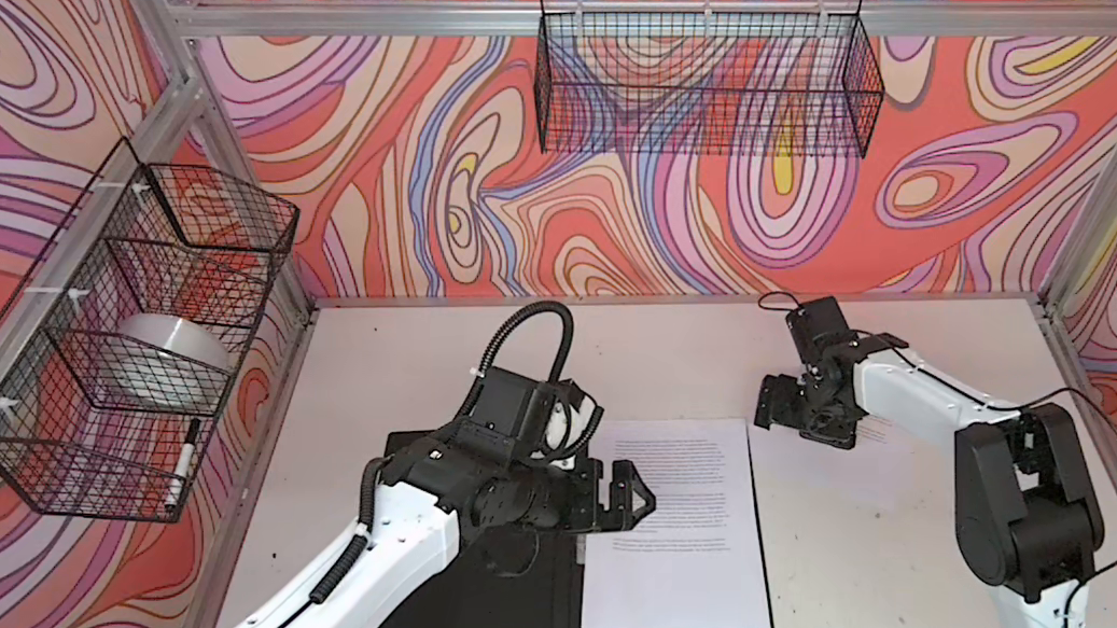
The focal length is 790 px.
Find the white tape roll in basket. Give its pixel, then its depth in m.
(180, 336), 0.739 m
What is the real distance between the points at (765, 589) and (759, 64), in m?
0.65
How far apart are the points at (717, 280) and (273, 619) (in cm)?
91.4
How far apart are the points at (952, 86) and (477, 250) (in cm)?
70.4
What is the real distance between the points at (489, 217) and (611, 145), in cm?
21.3
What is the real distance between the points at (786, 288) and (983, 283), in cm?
32.3
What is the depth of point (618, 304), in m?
1.26
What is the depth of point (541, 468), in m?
0.70
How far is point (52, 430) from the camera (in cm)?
70.6
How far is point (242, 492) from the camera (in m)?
1.07
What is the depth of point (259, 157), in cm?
106.7
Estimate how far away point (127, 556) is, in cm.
85.9
